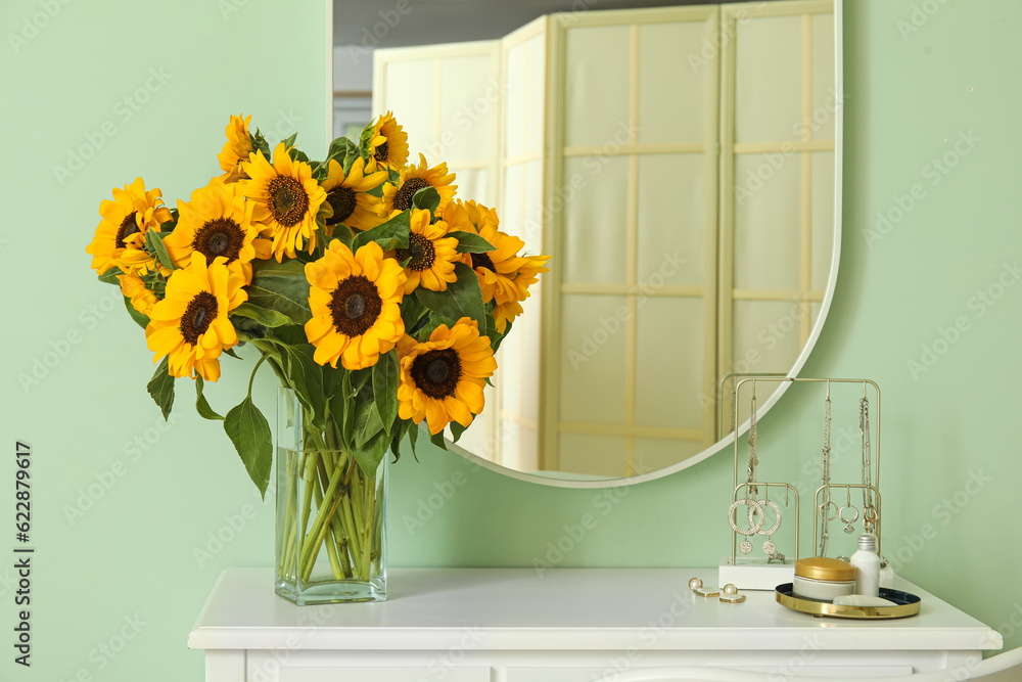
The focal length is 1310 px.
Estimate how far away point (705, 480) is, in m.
1.854
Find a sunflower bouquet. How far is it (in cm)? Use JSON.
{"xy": [320, 317], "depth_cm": 143.6}
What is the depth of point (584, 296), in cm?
181.8
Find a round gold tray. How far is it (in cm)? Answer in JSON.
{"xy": [851, 611], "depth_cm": 157.0}
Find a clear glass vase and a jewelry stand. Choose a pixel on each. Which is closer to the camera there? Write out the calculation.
Clear glass vase: at (326, 513), depth ≈ 158.0 cm
Jewelry stand: at (822, 498), depth ≈ 184.8 cm
Comparison: 158.0 < 184.8
Closer: clear glass vase
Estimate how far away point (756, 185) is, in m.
1.824
